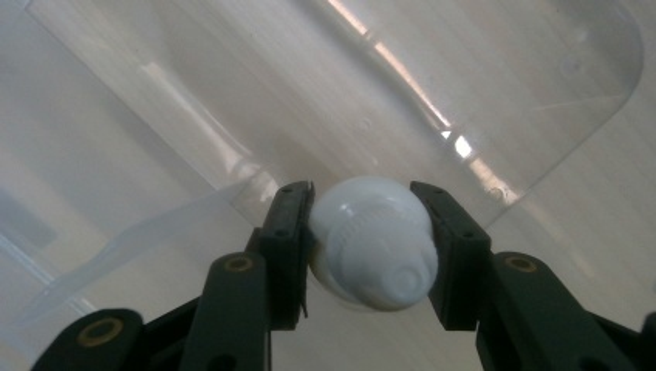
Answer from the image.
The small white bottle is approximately 3 centimetres in width.
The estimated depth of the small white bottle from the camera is 7 centimetres.
